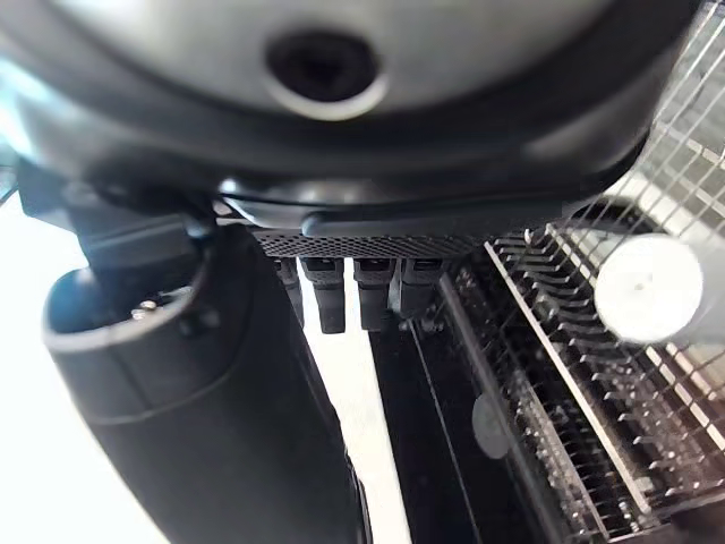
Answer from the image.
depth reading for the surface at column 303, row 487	7.2 centimetres
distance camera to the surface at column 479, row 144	5.1 centimetres
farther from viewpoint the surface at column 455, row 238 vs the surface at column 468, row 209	The surface at column 455, row 238
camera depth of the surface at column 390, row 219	6.2 centimetres
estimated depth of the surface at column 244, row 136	4.8 centimetres
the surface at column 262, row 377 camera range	6.2 centimetres
